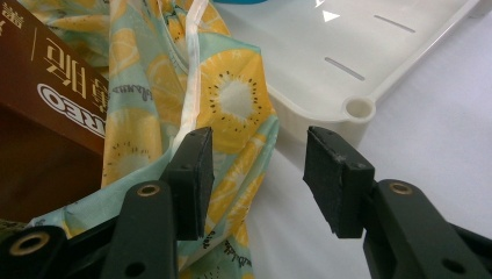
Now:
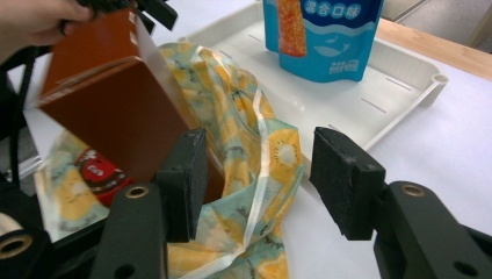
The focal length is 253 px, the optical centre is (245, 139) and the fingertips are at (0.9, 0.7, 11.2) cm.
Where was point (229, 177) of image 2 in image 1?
[112, 147]
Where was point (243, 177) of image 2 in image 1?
[149, 146]
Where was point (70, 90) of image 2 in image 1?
out of view
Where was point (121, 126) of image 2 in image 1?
out of view
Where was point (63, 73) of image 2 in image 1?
out of view
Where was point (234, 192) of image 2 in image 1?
[127, 175]
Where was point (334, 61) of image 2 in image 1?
out of view
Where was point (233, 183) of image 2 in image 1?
[127, 159]
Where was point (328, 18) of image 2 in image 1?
out of view
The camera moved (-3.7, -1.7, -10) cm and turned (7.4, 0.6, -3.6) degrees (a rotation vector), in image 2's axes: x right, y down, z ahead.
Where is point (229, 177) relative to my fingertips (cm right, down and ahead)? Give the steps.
Same point in image 1: (112, 147)
Lens distortion: small
With the camera's turn undone = (112, 147) rotated by (-7.4, -0.6, 3.6) degrees = (106, 171)
Parallax in x = 106 - 229 = -123 px
Pixels from centre = 106 - 245 = -139 px
Depth = (focal length * move right - pixels from centre * move ahead) / parallax = (253 * (-3.7) - (-139) * (-10)) / (-123) = (-936.1 - 1390) / (-123) = -2326.1 / (-123) = 18.9 cm
Right of the camera = (x - centre x) * depth / focal length = (229 - 245) * 18.9 / 253 = -1.2 cm
Down from the camera = (y - centre y) * depth / focal length = (177 - 139) * 18.9 / 253 = 2.8 cm
From the fingertips = (right, down, depth) - fingertips = (-1.2, 2.8, 18.9) - (0.9, 0.7, 11.2) = (-2.1, 2.1, 7.7) cm
Would closing now pinch that exact spot? no
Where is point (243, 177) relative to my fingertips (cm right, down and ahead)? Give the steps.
Same point in image 1: (149, 146)
Lens distortion: small
With the camera's turn undone = (149, 146) rotated by (-7.4, -0.6, 3.6) degrees = (144, 173)
Parallax in x = 144 - 243 = -99 px
Pixels from centre = 144 - 245 = -101 px
Depth = (focal length * move right - pixels from centre * move ahead) / parallax = (253 * (-3.7) - (-101) * (-10)) / (-99) = (-936.1 - 1010) / (-99) = -1946.1 / (-99) = 19.7 cm
Right of the camera = (x - centre x) * depth / focal length = (243 - 245) * 19.7 / 253 = -0.2 cm
Down from the camera = (y - centre y) * depth / focal length = (177 - 139) * 19.7 / 253 = 3.0 cm
From the fingertips = (right, down, depth) - fingertips = (-0.2, 3.0, 19.7) - (0.9, 0.7, 11.2) = (-1.1, 2.3, 8.5) cm
Would closing now pinch that exact spot? no
